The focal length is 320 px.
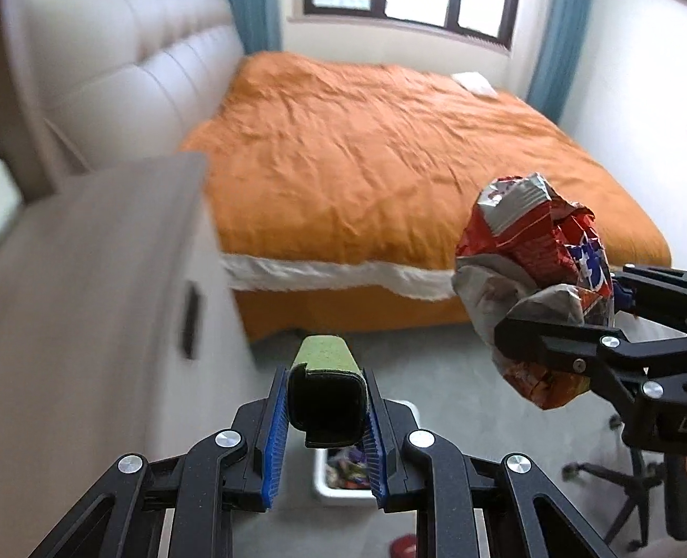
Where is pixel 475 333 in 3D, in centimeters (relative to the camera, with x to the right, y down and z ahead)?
(50.1, 19.9, 114.8)

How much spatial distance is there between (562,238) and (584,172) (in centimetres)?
153.4

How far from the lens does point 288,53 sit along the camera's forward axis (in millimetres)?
1545

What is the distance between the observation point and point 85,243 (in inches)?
8.44

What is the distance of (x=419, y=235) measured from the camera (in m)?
0.712

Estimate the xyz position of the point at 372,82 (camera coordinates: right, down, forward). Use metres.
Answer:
(0.169, -1.025, 1.470)

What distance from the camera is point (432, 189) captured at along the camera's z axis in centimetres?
80.4

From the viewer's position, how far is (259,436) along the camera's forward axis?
0.249 feet

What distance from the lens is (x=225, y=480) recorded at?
0.203 feet

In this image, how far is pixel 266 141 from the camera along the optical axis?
880mm

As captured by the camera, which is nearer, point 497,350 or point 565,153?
point 497,350

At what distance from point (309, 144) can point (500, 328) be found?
887 mm

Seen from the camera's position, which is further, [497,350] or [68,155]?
[68,155]

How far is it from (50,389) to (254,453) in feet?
0.563

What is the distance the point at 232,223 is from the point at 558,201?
636 millimetres

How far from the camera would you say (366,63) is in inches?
73.74

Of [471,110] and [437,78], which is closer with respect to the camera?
[471,110]
